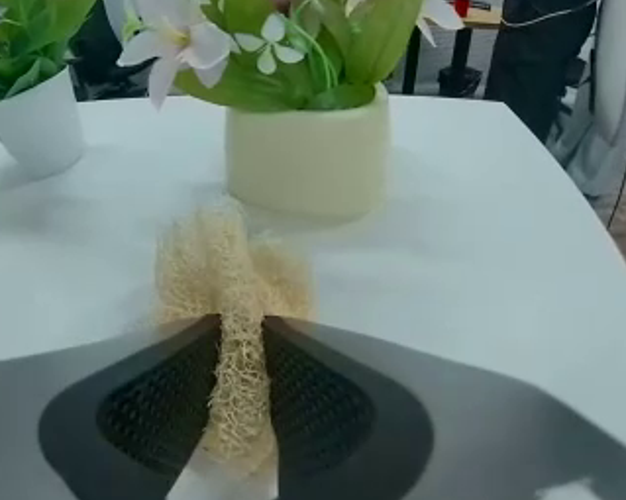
**Question:** At which pixel can you see the straw-coloured loofah scrubber, and how far away, in inches?
**Answer:** (x=230, y=267), 4.3 in

**Question:** Give the pixel coordinates of a green plant.
**Answer:** (x=28, y=104)

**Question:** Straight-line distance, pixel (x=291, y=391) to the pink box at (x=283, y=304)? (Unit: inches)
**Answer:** No pink box in this image

**Question:** in the picture how much farther away the cream flower pot at (x=309, y=151) is than pixel (x=181, y=402)
(Unit: inches)
**Answer:** Approximately 3.2 in

**Question:** What distance separates pixel (x=197, y=20) from the camera? (Unit: inches)
**Answer:** Approximately 4.1 in

